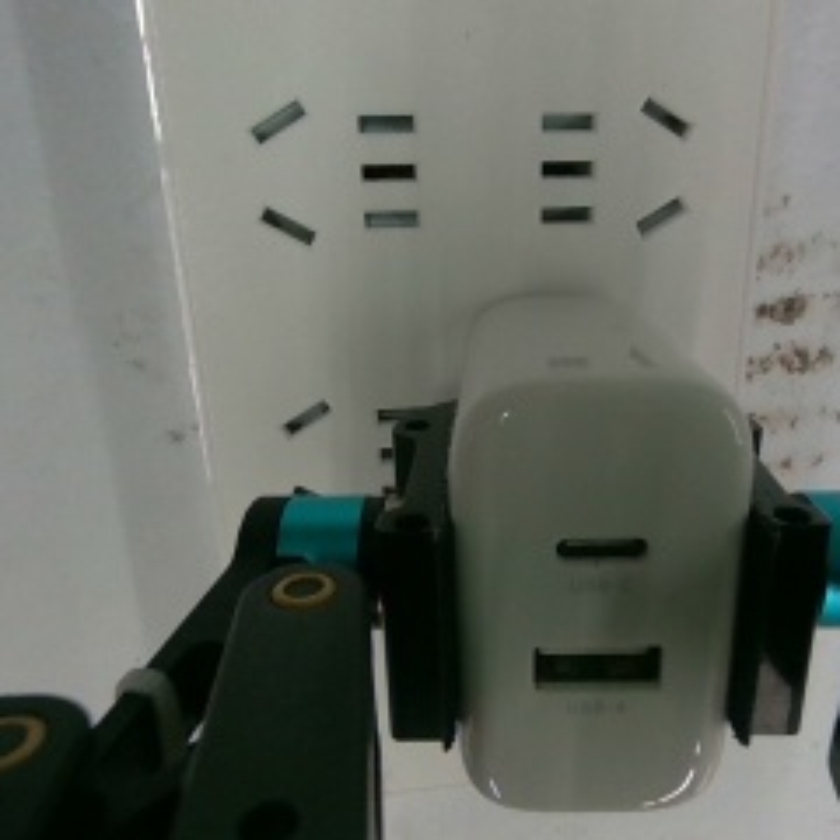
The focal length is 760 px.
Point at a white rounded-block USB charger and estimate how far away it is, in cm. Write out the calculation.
Location: (596, 614)
Edge pixels: (455, 540), (737, 575)
Apparent size = sqrt((737 - 455)^2 + (575 - 540)^2) = 284 px
Actual size: about 2.9 cm
Distance from the camera = focal length * actual size / apparent size = 760 * 2.9 / 284 = 7.8 cm
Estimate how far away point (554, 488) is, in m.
0.074
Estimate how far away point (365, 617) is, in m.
0.068
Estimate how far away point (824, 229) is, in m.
0.147
